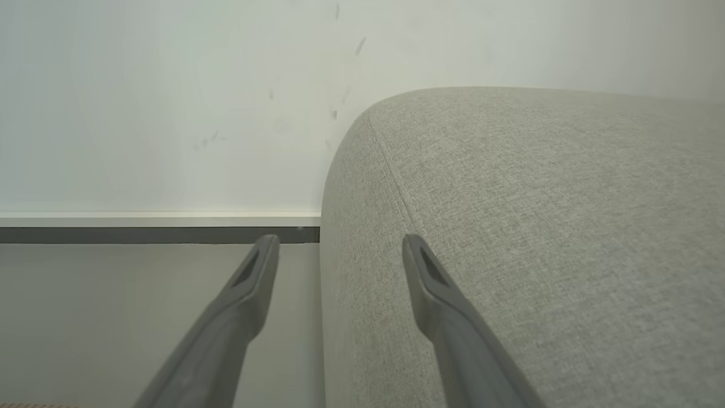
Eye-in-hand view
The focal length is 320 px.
**Question:** From where the camera sits, does point (141, 313) lie nearer than the seat seen at (549, 237)? (Y/N)
**Answer:** N

**Question:** Out of point (325, 79) and point (515, 193), which one is the farther away?
**Answer:** Point (325, 79) is the more distant one.

**Question:** Given point (584, 332) and point (577, 164), return the one farther from the camera.
**Answer:** Point (577, 164), by depth.

**Question:** Find the distance between point (572, 179) and point (521, 18). (in millimeters) No need to be exact.
**Answer:** Somewhere around 365 mm.

**Question:** Distance from camera: which is greater, point (521, 18) or point (572, 179)?
**Answer:** The more distant is point (521, 18).

